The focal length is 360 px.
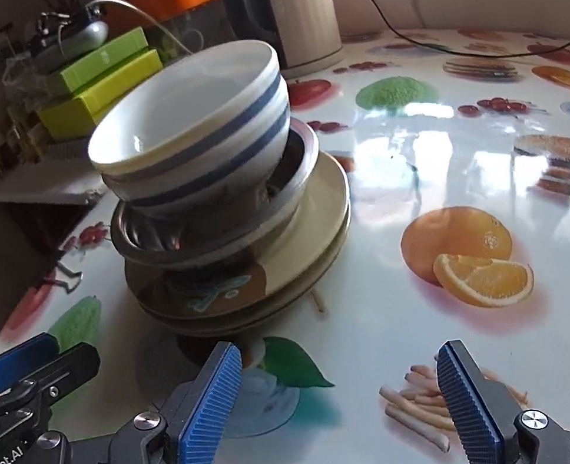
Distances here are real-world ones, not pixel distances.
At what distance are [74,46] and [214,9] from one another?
0.914ft

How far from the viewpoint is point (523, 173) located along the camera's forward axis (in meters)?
0.211

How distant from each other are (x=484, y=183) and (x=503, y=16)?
47.0cm

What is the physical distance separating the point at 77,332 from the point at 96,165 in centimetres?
15.0

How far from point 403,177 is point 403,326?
0.120m

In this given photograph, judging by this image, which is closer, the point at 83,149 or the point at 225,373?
the point at 225,373

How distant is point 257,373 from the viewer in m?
0.171

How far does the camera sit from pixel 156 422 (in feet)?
0.246

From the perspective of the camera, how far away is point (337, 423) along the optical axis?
14.0 centimetres

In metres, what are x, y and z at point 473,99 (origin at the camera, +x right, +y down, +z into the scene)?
(0.179, -0.132, 0.302)

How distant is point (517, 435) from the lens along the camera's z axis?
0.193ft

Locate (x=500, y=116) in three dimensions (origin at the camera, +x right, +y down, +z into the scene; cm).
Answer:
(18.8, -10.7, 27.1)

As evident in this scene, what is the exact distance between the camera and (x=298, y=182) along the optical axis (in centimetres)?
16.8

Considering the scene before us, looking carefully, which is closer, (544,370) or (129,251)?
(544,370)

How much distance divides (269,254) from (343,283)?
0.043 meters

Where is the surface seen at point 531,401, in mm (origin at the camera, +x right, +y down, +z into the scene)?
(102, 72, 114)

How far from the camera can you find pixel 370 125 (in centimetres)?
31.1

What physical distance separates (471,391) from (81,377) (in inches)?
6.69

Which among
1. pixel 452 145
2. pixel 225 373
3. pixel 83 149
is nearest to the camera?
pixel 225 373

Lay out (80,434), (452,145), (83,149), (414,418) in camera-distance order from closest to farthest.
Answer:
1. (414,418)
2. (80,434)
3. (452,145)
4. (83,149)

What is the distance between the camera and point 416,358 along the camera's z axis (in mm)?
149

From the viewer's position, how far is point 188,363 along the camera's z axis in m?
0.187

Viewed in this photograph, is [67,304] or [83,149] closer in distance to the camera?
[67,304]
